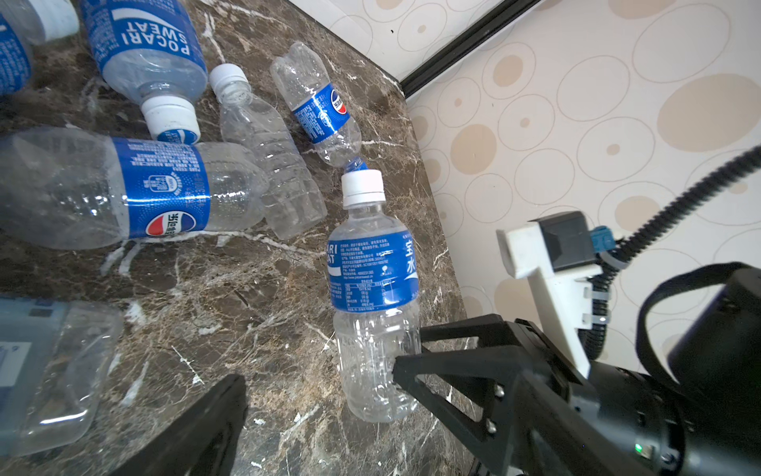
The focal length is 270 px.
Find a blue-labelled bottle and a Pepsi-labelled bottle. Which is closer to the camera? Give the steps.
Blue-labelled bottle: at (371, 245), depth ≈ 15.9 cm
Pepsi-labelled bottle: at (91, 190), depth ≈ 13.5 cm
Depths: 13.5 < 15.9
Closer to the camera: Pepsi-labelled bottle
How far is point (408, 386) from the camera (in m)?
0.170
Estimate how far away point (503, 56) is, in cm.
55.8
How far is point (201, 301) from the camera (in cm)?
20.3
